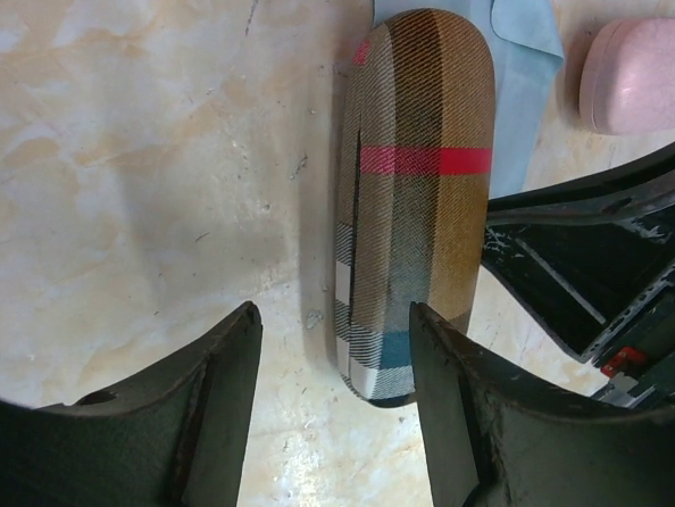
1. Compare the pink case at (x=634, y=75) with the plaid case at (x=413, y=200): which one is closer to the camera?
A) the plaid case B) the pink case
A
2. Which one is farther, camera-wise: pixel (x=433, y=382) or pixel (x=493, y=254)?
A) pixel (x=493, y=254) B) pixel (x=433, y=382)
A
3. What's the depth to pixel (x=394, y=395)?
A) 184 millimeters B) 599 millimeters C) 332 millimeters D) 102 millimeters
A
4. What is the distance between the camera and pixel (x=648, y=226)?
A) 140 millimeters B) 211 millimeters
A
